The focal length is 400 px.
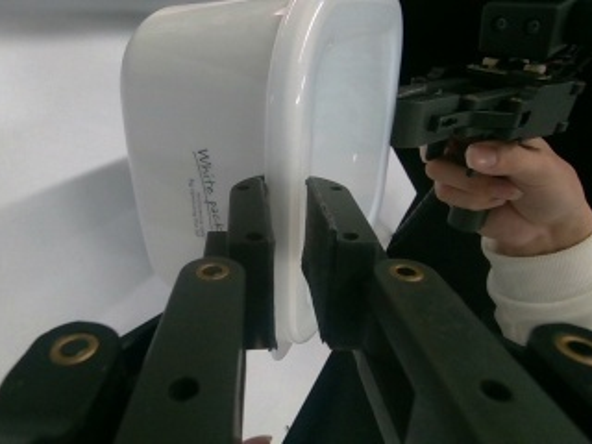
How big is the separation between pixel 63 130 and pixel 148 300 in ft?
0.291

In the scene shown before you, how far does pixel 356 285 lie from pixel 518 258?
0.280 m

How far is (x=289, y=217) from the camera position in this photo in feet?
0.388

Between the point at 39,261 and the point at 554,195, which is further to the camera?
the point at 554,195

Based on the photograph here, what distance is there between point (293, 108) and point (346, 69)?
0.255 feet

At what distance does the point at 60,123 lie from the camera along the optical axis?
0.176m

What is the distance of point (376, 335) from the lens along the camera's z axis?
80 mm

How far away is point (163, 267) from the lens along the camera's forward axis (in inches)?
7.12

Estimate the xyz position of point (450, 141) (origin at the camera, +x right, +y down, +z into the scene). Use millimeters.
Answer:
(99, -52, 270)

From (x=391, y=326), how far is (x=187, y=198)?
113 millimetres

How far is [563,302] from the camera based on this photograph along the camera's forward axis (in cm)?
31.4

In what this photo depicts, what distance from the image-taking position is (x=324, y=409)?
0.287 meters

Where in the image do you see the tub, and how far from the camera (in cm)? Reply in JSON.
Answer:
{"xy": [237, 139], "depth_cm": 13.3}

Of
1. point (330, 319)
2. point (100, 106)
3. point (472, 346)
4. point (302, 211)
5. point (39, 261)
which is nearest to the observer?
point (472, 346)

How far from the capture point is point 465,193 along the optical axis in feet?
0.918

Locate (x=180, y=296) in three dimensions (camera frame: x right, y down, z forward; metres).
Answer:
(-0.020, 0.013, 0.067)

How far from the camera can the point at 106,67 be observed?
208 mm

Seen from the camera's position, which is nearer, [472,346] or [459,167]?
[472,346]
